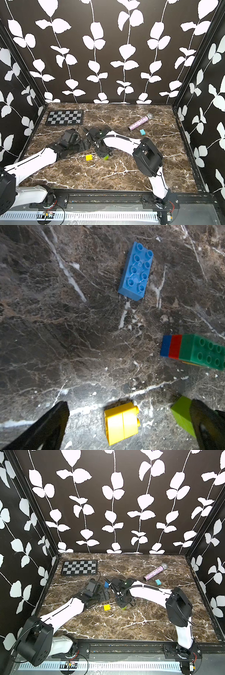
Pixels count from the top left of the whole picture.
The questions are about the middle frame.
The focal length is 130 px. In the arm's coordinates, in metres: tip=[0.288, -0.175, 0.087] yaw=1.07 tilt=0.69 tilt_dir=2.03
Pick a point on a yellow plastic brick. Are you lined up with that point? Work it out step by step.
Yellow plastic brick: at (121, 423)
Where the gripper would land if lowered straight down: (103, 380)
Gap right in the image ≈ 0.020 m
Gap up in the image ≈ -0.046 m
Image right, in the arm's axes = (cos(yaw), sin(yaw)) = (cos(1.07), sin(1.07)) = (0.480, 0.877)
Image up, in the arm's axes = (-sin(yaw), cos(yaw)) = (-0.877, 0.480)
Move = gap right * image right + gap up * image up = 0.020 * (0.480, 0.877) + (-0.046) * (-0.877, 0.480) = (0.050, -0.005) m
New position = tip + move = (0.288, -0.175) + (0.050, -0.005) = (0.338, -0.180) m
Length of the move = sqrt(0.050^2 + (-0.005)^2) = 0.050 m
Lined up (within 0.02 m)? 0.050 >= 0.02, so no
